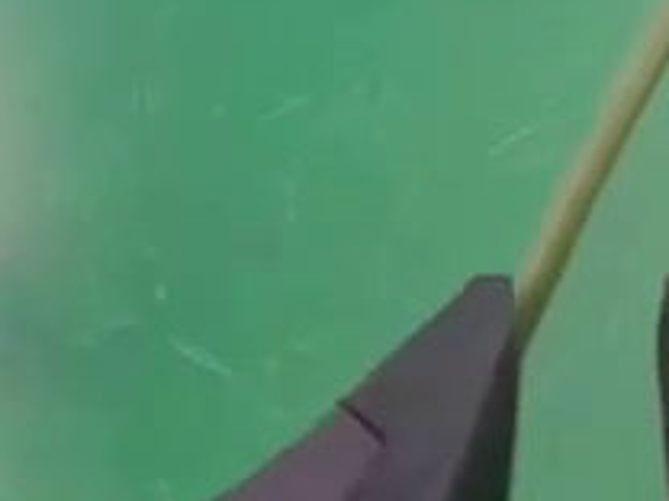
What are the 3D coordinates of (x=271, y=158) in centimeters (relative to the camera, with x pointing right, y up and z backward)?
(-1.3, 2.1, -23.7)

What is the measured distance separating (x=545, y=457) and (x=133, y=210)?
4.70 inches

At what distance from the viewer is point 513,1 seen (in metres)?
0.214

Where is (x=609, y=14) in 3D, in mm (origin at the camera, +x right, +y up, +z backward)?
(55, 47, -200)

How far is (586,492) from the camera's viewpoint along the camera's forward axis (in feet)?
0.579

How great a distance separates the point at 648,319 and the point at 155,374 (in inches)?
4.29

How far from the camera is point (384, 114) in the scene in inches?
8.80

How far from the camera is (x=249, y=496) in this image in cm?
6.6

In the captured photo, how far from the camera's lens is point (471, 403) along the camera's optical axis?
0.246ft

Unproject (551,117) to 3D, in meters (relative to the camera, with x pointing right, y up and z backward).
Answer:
(0.043, 0.026, -0.201)

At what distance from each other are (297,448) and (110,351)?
0.593ft

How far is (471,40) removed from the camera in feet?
0.712

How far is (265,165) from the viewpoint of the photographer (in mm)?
237

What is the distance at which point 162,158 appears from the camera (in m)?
0.256

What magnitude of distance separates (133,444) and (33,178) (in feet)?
0.268

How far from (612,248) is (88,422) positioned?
12.3cm

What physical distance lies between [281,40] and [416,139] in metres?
0.050

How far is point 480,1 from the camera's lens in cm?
21.8
